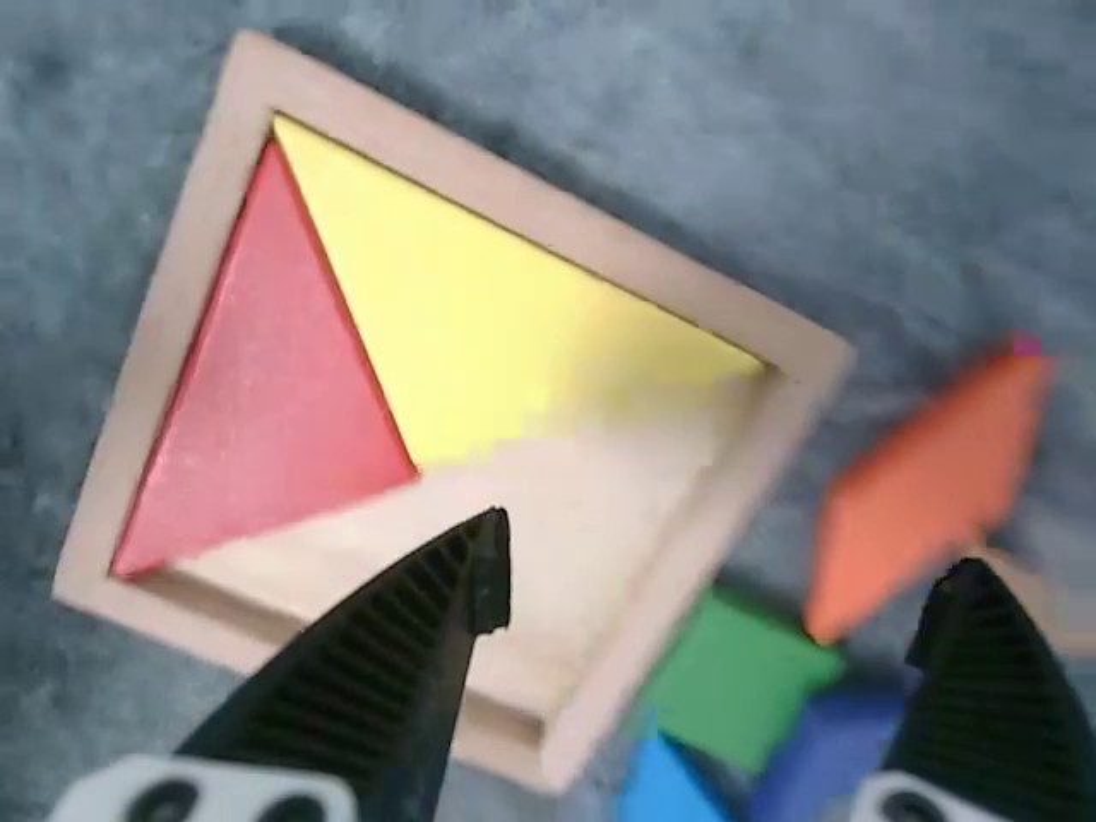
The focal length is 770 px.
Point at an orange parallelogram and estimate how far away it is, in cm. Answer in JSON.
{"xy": [925, 482], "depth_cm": 15.4}
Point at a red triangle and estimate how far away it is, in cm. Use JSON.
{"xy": [259, 413], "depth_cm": 15.2}
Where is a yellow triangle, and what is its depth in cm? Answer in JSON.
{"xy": [499, 343], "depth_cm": 14.6}
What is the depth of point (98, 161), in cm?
14.2
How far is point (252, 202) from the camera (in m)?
0.14
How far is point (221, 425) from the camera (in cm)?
15.3
